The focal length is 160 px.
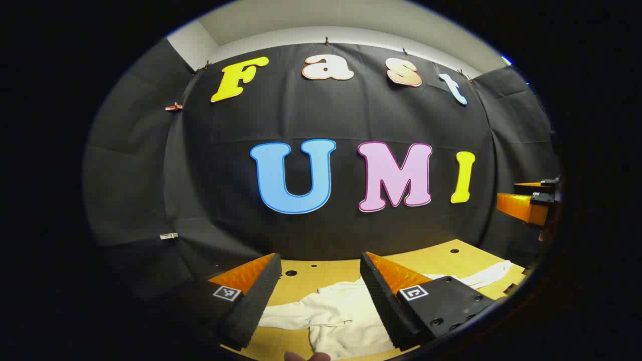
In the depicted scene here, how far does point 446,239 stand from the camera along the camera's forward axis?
2.172ft

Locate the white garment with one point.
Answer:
[346,313]

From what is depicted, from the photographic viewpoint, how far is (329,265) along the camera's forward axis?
68.4cm

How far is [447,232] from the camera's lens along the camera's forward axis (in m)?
0.65

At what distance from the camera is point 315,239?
676 millimetres

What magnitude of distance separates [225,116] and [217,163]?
9.67 inches

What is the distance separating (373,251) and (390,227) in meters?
0.16

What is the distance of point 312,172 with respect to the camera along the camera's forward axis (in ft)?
1.99

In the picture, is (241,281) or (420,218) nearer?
(241,281)

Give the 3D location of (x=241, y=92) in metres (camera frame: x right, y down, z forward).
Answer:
(-0.357, -0.479, 0.552)

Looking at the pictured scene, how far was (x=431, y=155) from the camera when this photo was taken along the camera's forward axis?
59.6cm

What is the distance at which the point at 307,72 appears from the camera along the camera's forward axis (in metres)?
0.57

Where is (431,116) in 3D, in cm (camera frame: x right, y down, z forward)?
(53.7, -37.4, 57.3)

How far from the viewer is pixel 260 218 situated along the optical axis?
2.120ft

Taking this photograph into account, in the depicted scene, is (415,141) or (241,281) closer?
(241,281)

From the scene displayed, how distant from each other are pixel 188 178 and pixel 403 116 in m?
1.04

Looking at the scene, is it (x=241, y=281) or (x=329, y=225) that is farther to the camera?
(x=329, y=225)

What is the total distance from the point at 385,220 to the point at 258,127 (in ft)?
2.30
